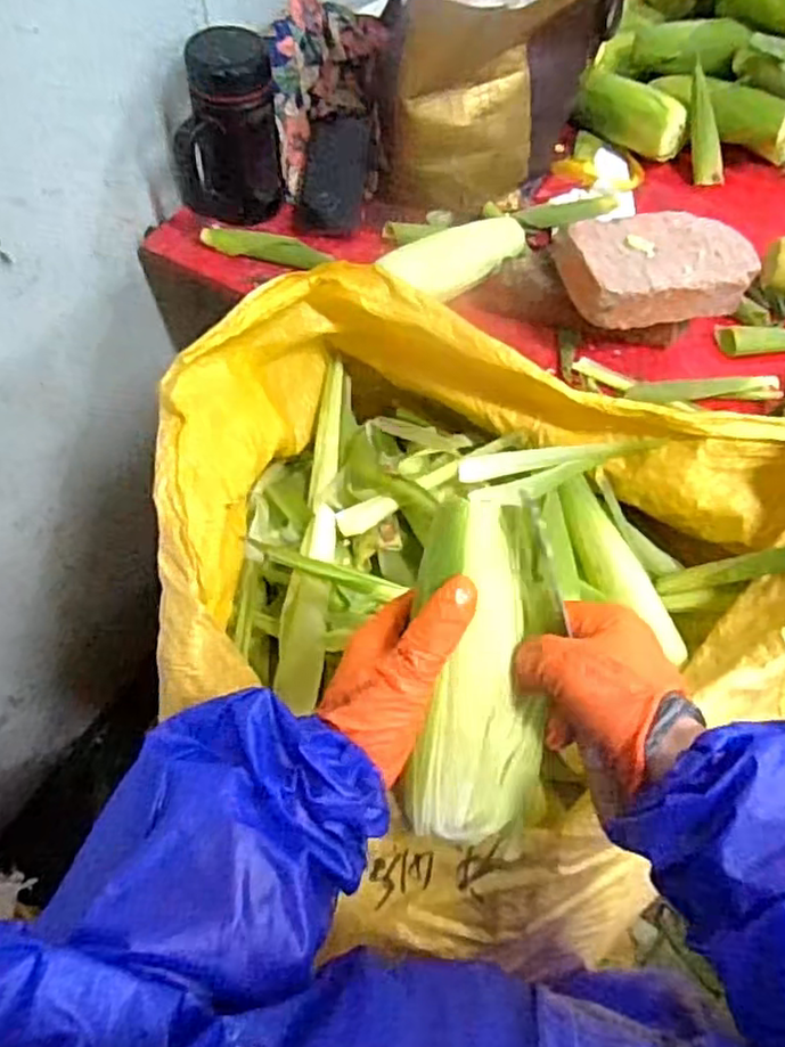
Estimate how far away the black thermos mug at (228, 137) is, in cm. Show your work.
Edge pixels: (213, 25), (234, 225)
True size ≈ 21.2 cm
Apparent size = √((234 - 213)² + (225 - 25)²) = 201 px
Focal length ≈ 770 px
Depth = focal length · true size / apparent size = 770 · 21.2 / 201 = 81.2 cm
